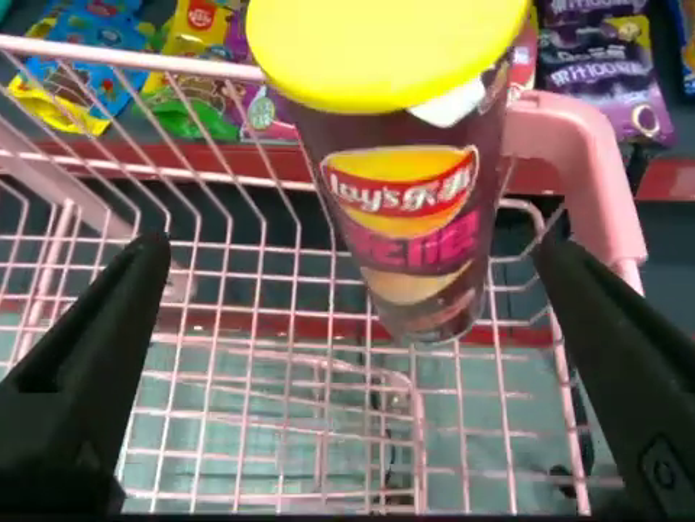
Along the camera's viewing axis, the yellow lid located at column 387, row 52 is 10.2 cm out.
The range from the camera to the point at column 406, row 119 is 10.6 cm.
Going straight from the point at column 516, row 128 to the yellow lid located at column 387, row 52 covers 12.7 cm.
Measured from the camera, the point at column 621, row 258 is 17.8 cm away.
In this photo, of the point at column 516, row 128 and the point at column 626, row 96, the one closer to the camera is the point at column 516, row 128.
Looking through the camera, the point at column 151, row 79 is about 46.3 cm away.
